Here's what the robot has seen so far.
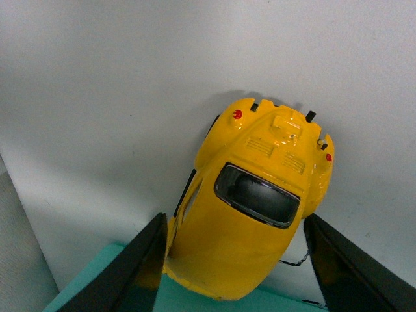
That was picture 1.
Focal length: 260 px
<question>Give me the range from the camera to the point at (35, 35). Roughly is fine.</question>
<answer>116 mm, roughly.</answer>
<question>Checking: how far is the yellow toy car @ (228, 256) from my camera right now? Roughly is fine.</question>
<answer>88 mm.</answer>
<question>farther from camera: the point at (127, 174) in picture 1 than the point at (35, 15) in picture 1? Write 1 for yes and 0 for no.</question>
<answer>1</answer>
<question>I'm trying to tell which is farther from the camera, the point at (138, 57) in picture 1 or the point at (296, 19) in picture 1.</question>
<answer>Farther: the point at (138, 57) in picture 1</answer>
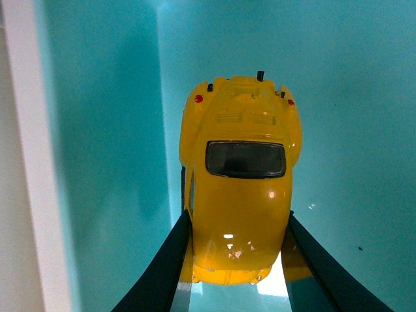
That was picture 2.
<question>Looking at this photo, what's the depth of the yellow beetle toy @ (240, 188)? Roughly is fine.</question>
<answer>It's 83 mm away.</answer>
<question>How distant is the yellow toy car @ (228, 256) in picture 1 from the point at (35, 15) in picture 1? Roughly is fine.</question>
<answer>About 128 mm apart.</answer>
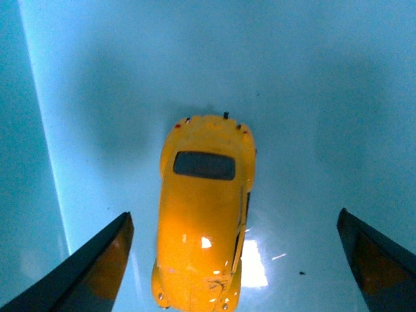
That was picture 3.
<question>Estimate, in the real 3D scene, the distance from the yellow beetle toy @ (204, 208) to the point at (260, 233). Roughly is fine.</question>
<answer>It comes to 64 mm.</answer>
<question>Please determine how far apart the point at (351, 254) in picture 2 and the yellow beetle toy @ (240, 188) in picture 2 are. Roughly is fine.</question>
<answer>It comes to 155 mm.</answer>
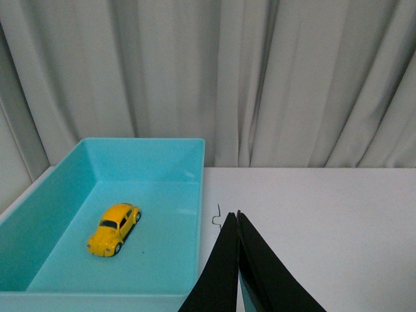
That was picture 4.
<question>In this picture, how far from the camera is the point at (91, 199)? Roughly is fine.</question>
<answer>Estimated at 509 mm.</answer>
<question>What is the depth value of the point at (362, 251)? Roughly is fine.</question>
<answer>Approximately 414 mm.</answer>
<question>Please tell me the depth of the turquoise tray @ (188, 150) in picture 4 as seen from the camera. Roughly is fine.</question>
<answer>About 518 mm.</answer>
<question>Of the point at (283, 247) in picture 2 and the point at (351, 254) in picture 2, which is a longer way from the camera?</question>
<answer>Looks like the point at (351, 254) in picture 2.</answer>
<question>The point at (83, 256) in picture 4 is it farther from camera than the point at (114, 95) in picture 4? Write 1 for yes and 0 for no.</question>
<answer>0</answer>
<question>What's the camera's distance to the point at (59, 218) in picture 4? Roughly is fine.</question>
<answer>Somewhere near 422 mm.</answer>
